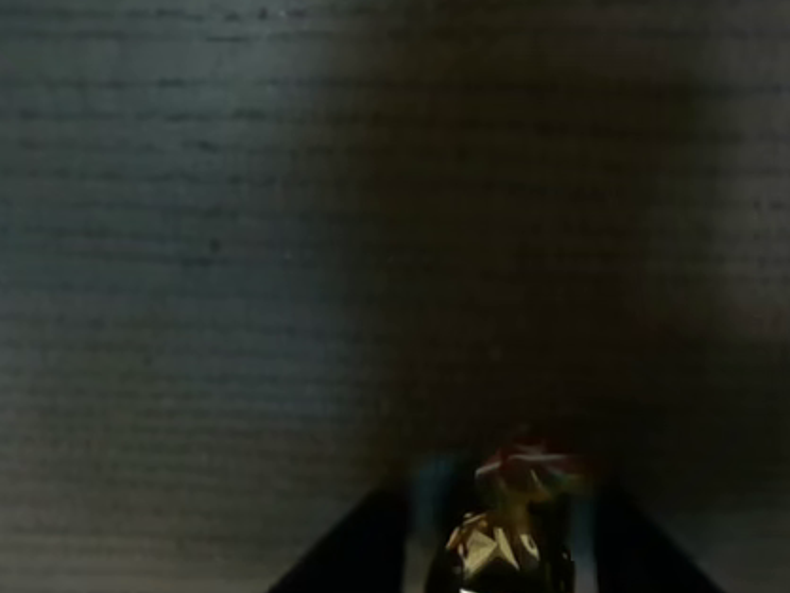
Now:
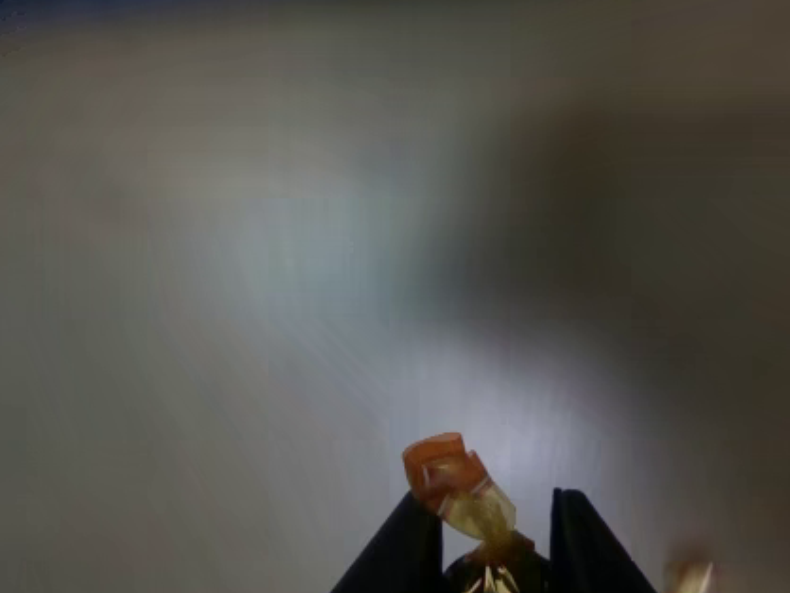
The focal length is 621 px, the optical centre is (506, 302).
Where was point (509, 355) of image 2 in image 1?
out of view
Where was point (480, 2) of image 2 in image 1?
out of view
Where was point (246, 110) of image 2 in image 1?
out of view
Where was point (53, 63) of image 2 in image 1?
out of view
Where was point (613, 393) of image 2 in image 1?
out of view
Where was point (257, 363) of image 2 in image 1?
out of view
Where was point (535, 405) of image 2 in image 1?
out of view
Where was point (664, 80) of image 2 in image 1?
out of view
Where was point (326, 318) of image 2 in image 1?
out of view
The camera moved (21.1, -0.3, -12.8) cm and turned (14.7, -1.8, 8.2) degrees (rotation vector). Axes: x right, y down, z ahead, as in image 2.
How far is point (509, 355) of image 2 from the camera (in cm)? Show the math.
In image 1: out of view, so can't triangulate
Depth by eye ≈ 21.1 cm
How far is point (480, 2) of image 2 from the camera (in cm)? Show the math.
In image 1: out of view, so can't triangulate
Depth by eye ≈ 19.5 cm
